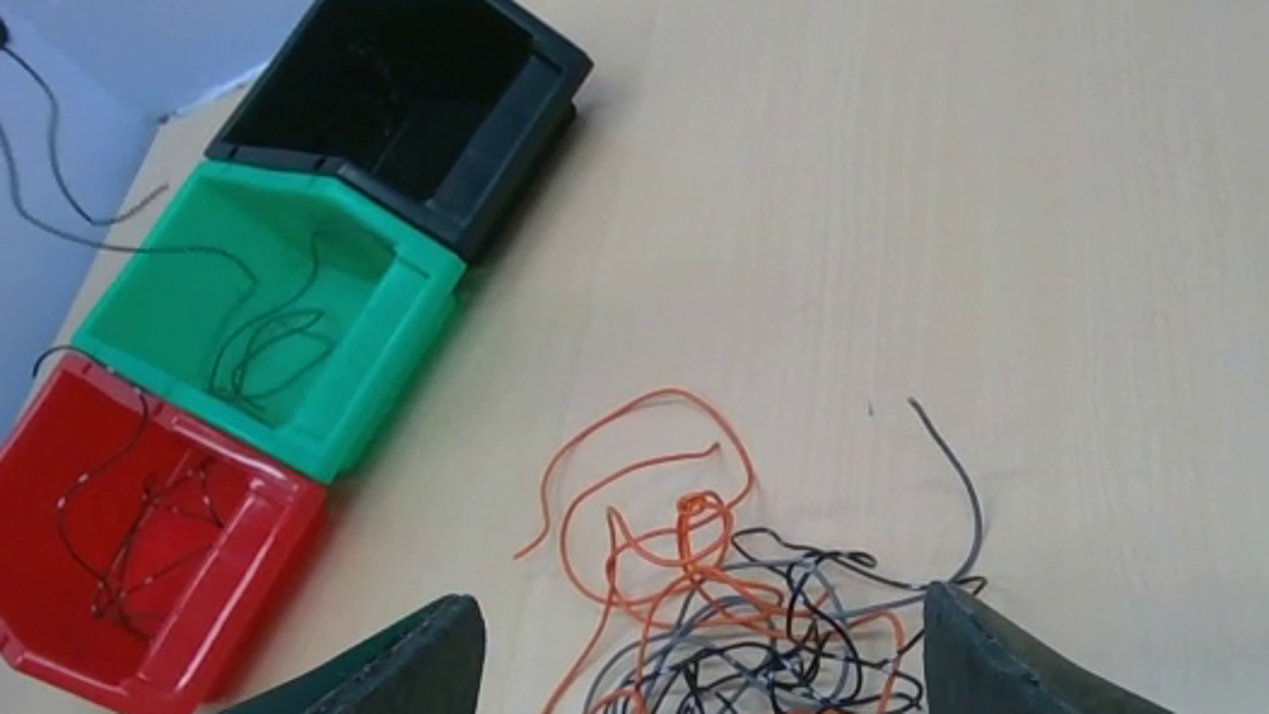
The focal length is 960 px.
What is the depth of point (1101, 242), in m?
0.32
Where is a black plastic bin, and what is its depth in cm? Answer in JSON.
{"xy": [425, 92], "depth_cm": 56.1}
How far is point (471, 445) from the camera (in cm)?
42.7
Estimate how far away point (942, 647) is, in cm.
13.8
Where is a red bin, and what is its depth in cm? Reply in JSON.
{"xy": [131, 539], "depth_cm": 51.7}
